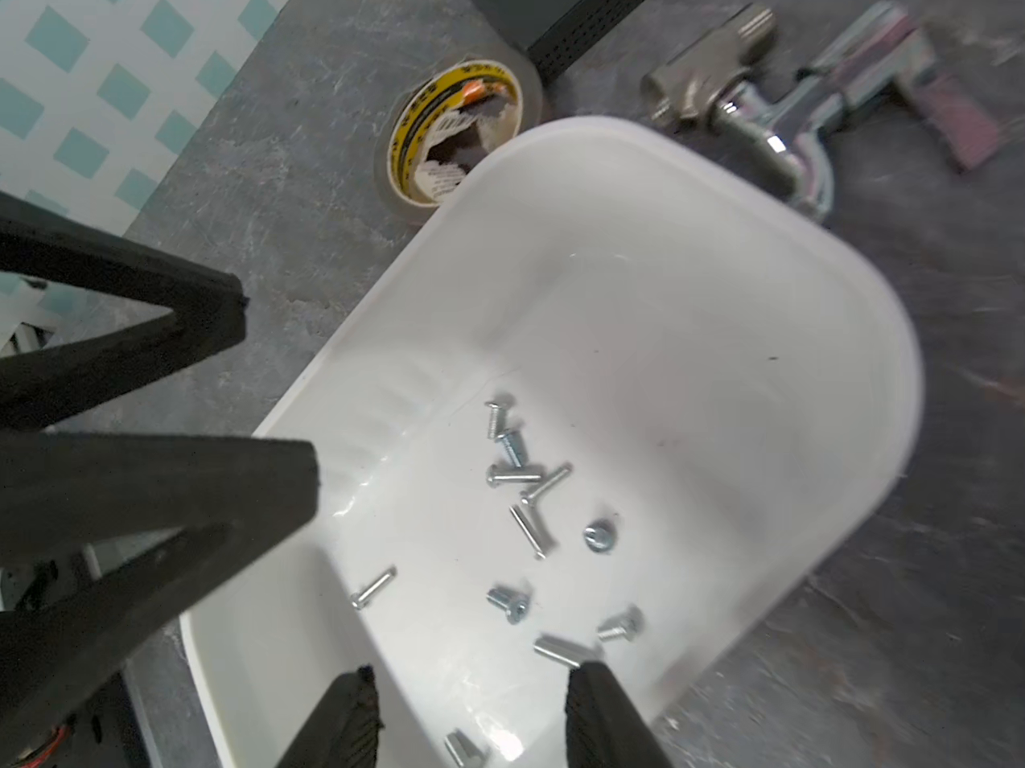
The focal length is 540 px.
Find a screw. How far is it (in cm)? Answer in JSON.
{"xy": [566, 469], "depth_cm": 22.7}
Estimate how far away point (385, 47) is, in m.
0.364
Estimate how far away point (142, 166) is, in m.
0.472
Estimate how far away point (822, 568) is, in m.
0.181
